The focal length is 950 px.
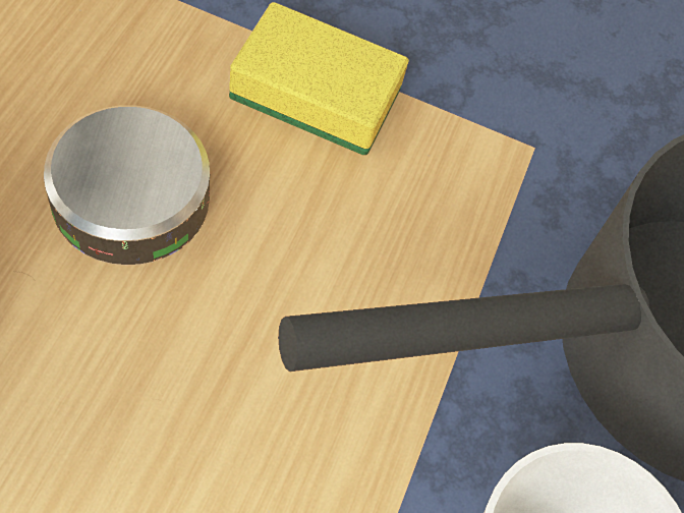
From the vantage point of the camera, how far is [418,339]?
385mm

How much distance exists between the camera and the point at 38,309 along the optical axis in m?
0.49

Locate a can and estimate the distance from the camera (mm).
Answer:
(127,184), 491 mm

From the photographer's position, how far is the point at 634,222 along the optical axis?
555mm

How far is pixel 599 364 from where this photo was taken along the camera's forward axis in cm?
48.0

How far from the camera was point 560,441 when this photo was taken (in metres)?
0.49

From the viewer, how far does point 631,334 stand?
44.2 centimetres

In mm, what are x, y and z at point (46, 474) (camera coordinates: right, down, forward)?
(-140, 103, 450)

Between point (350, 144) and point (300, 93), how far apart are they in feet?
0.14

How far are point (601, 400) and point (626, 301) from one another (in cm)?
8.4

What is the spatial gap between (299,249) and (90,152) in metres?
0.12

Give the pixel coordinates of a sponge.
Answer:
(317, 77)

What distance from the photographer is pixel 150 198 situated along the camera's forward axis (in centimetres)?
48.8

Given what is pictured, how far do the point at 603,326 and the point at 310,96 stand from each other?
21.7cm

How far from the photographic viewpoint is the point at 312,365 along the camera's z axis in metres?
0.37

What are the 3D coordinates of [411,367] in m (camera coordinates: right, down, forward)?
(0.037, 0.059, 0.501)
